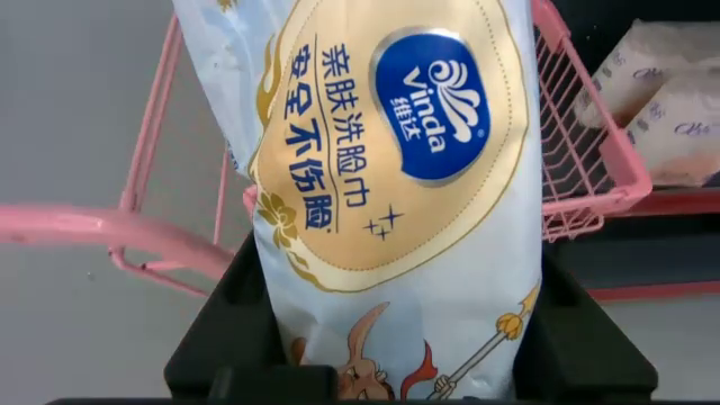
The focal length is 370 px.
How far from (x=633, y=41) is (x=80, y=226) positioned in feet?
2.156

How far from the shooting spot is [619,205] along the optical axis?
34.5 centimetres

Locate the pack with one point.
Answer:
(383, 169)

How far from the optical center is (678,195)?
573mm

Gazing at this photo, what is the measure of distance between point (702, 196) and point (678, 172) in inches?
3.34

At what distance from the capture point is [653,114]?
1.616ft

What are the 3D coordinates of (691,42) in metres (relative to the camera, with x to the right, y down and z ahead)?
(0.450, -0.233, 0.505)

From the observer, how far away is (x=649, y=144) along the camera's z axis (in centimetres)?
51.2

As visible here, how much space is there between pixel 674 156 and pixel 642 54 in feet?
0.483

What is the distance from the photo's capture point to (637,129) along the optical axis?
0.521 m

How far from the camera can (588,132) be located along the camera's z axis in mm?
600

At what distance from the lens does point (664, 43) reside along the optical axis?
1.646ft

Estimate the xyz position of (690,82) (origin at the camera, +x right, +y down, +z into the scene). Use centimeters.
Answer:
(41.2, -16.4, 46.3)

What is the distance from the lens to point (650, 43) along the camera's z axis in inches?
19.81
